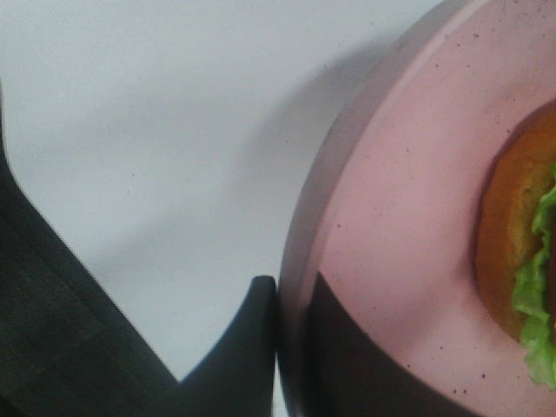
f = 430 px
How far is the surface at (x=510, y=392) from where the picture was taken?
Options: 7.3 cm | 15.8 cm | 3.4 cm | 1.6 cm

15.8 cm

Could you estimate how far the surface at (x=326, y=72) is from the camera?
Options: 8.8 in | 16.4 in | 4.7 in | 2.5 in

8.8 in

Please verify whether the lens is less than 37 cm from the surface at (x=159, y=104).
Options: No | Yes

Yes

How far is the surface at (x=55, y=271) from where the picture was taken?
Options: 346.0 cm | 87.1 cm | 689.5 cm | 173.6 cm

87.1 cm

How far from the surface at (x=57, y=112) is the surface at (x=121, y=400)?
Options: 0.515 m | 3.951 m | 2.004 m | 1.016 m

1.016 m

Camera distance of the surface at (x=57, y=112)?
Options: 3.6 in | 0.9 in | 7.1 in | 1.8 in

7.1 in

